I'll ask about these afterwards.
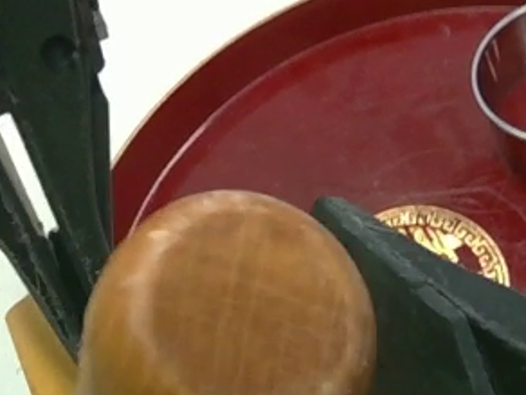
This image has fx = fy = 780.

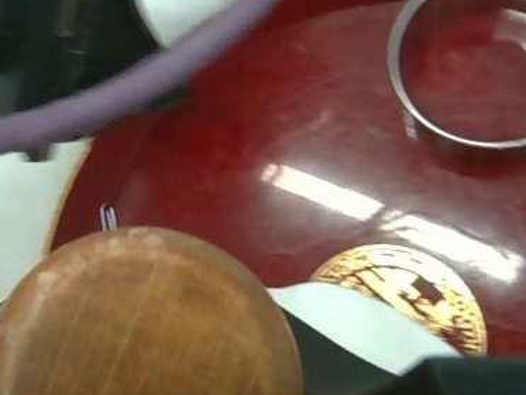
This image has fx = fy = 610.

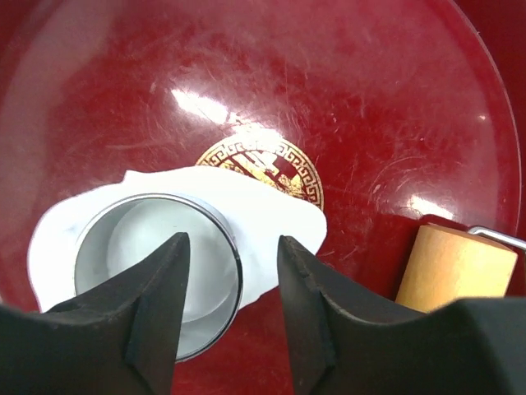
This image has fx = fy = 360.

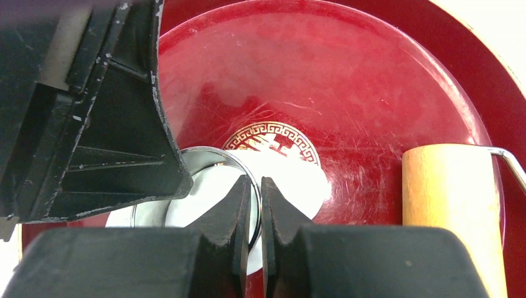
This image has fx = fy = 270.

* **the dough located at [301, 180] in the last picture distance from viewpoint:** 7 in
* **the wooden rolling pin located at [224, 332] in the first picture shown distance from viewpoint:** 3 in
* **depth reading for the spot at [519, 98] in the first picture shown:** 14 in
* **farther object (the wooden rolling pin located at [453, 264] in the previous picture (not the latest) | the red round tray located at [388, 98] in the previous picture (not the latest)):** the red round tray
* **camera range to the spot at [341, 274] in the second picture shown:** 10 in
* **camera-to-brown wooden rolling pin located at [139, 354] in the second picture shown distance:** 3 in
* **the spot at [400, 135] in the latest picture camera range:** 7 in
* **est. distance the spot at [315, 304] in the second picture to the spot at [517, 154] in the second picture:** 4 in
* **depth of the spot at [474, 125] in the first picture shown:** 14 in
